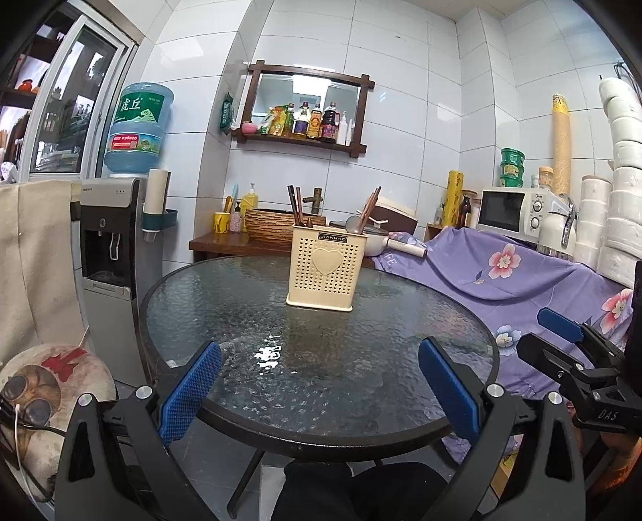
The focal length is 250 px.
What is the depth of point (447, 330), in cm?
45.4
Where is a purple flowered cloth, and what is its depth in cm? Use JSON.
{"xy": [493, 275], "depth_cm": 82.5}
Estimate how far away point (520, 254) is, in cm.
73.5
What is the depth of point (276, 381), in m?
0.264
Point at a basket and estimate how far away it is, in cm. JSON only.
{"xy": [326, 255], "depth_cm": 45.8}
